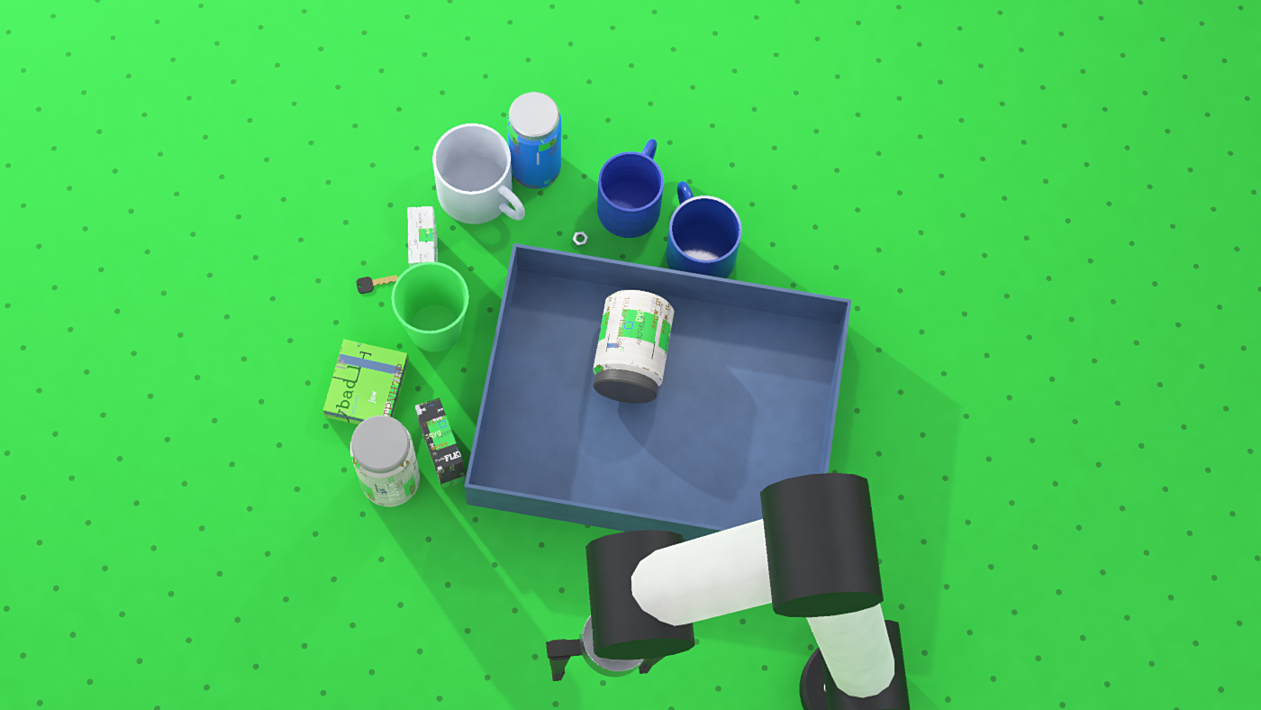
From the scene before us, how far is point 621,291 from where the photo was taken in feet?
7.630

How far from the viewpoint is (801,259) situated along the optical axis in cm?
242.6

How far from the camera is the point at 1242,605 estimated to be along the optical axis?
2.299 metres

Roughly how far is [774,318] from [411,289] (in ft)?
1.422

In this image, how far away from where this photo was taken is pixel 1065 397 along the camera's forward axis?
2378mm

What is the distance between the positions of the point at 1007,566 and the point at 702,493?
1.185 ft

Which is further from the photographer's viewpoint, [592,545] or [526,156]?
[526,156]

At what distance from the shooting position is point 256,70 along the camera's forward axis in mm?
2487

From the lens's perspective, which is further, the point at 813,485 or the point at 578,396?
the point at 578,396

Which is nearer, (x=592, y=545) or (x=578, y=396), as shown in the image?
(x=592, y=545)

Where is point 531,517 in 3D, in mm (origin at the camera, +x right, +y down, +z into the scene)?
(-114, 187, 2305)

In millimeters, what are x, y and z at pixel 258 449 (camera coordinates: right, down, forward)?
(-432, 109, 2322)

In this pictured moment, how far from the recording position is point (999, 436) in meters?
2.358

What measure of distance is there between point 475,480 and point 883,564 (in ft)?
1.575

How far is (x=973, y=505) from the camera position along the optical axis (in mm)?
2329

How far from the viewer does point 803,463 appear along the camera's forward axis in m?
2.336

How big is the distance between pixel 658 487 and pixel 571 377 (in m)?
0.168
